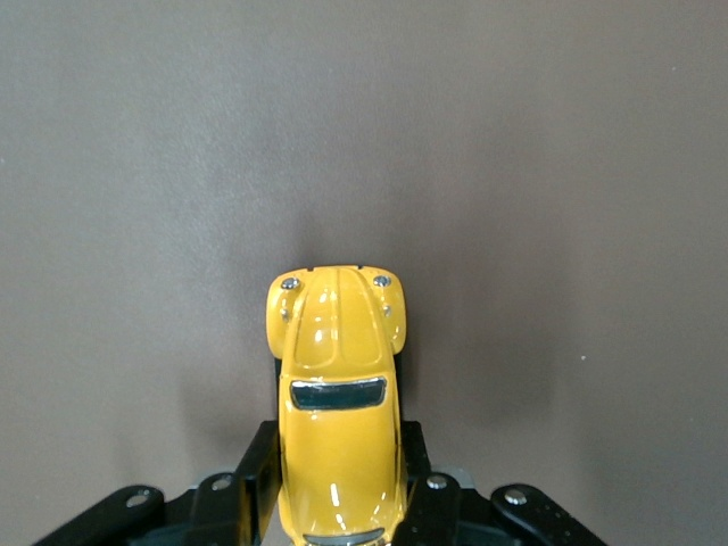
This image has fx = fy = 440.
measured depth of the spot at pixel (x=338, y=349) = 12.9 centimetres
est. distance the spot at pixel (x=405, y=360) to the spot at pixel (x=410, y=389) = 1.2 centimetres
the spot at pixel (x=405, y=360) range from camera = 16.7 centimetres
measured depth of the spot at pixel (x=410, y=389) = 16.8 centimetres
